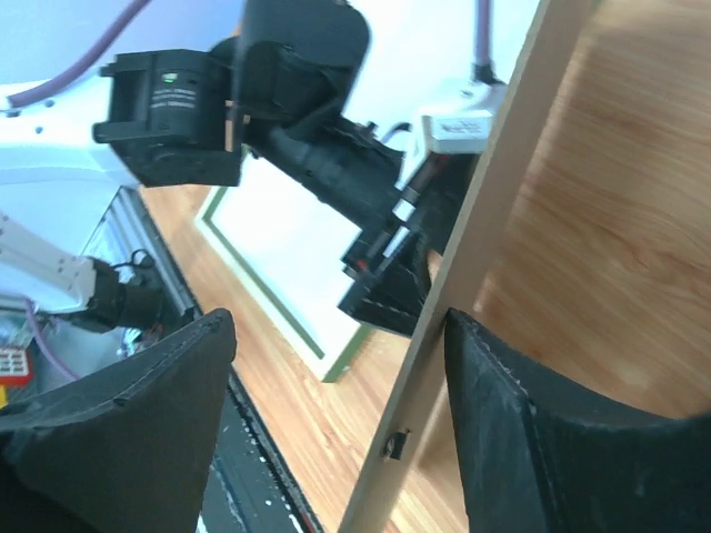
1. Which of these two is further from the camera: the point at <508, 359>, the point at <561, 221>? Reply in plain English.
Between the point at <508, 359> and the point at <561, 221>, the more distant from the lens is the point at <561, 221>.
2. Which one's nearer, the point at <30, 96> or the point at <200, 47>? Reply in plain English.
Comparing how far the point at <30, 96> and the point at <200, 47> are from the camera, the nearer is the point at <30, 96>.
3. Give me the depth of the point at <242, 211>. Reply in plain English.
The camera's distance to the point at <242, 211> comes out to 63.6 cm.
4. Looking at this photo, what's the depth of the point at <261, 303>? Reply in plain English.
Measured from the camera, the point at <261, 303> is 54.9 cm away.
5. What's the distance from my viewpoint to the point at <323, 479>? Reply in plain English.
Measured from the camera, the point at <323, 479> is 46.4 cm away.
